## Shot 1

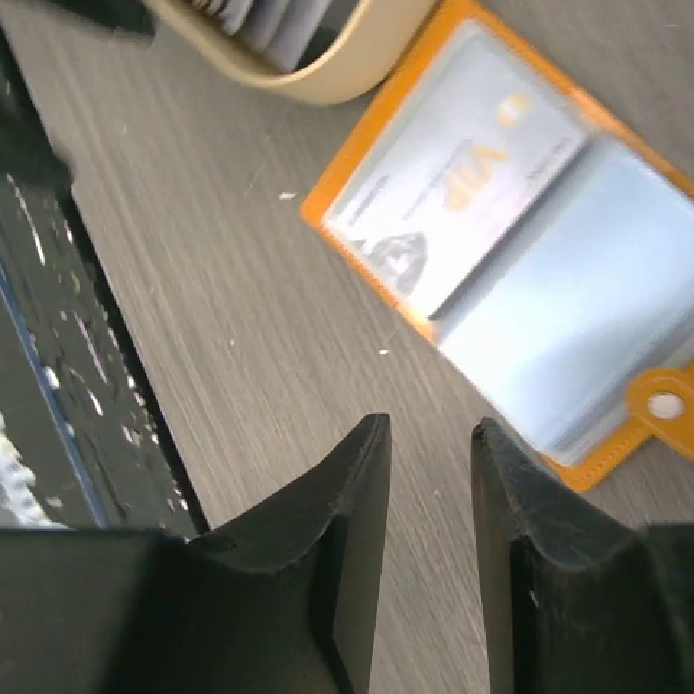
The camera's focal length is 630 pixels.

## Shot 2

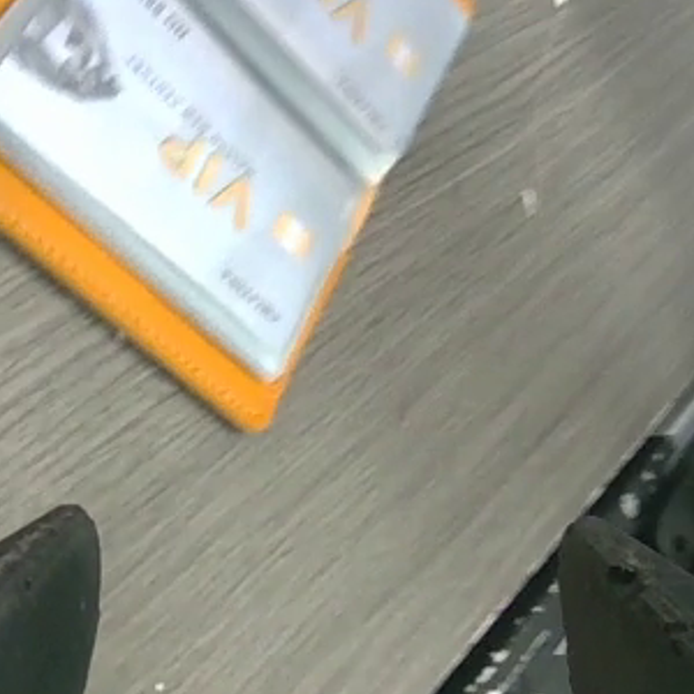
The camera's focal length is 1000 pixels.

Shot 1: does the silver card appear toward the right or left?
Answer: right
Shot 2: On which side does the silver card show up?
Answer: left
